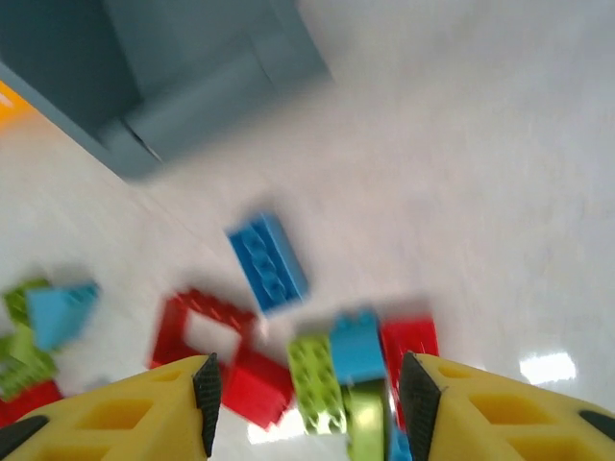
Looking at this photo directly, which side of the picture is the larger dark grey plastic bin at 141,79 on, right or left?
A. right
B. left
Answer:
B
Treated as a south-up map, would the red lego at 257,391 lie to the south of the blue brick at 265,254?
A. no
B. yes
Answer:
A
